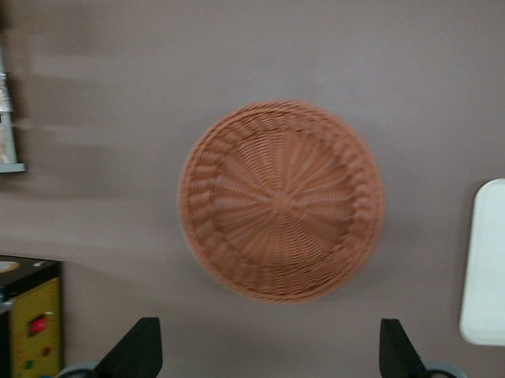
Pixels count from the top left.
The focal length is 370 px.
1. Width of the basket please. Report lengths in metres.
0.29 metres
